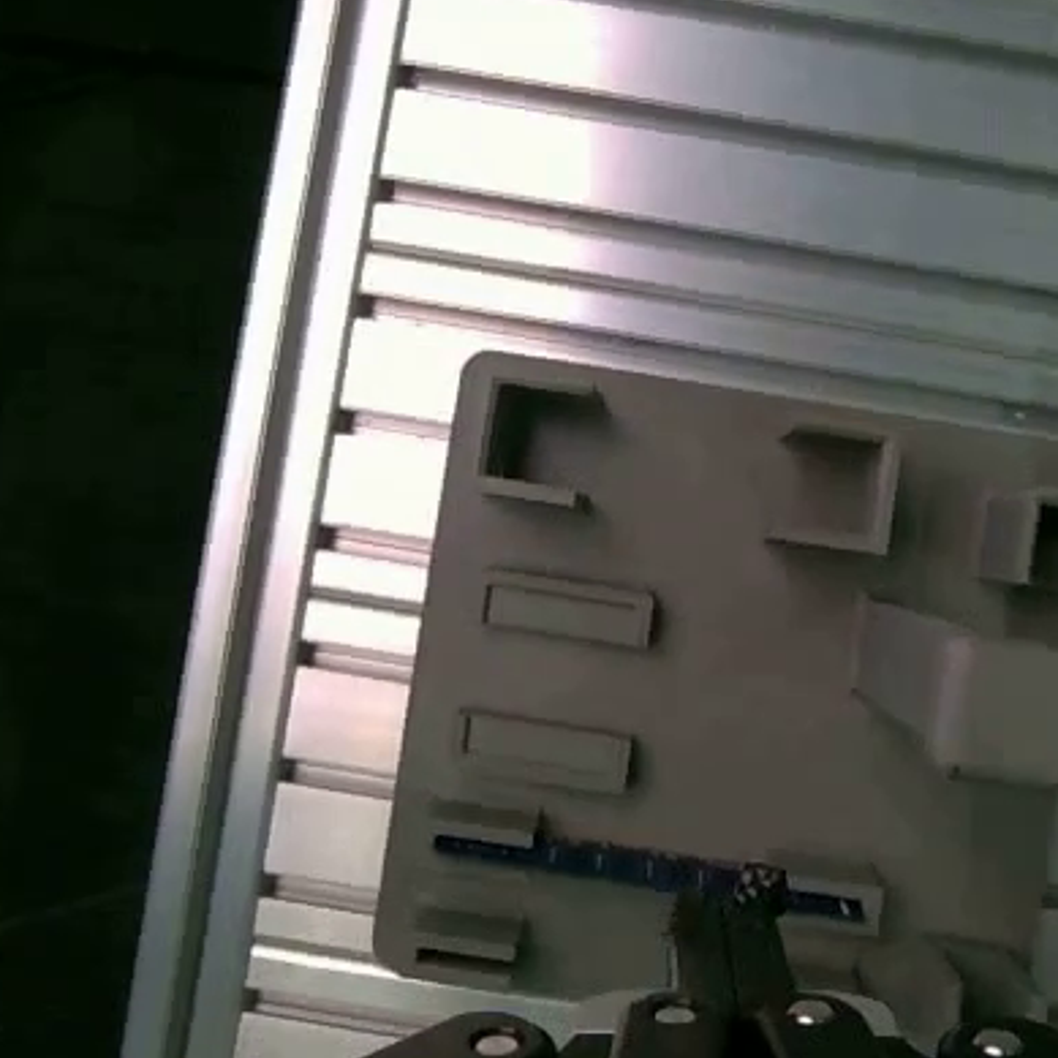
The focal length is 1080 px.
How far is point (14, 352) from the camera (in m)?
1.136
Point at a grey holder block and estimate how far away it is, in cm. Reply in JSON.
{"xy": [991, 711], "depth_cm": 21.8}
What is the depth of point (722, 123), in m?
0.366
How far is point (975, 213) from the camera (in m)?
0.364
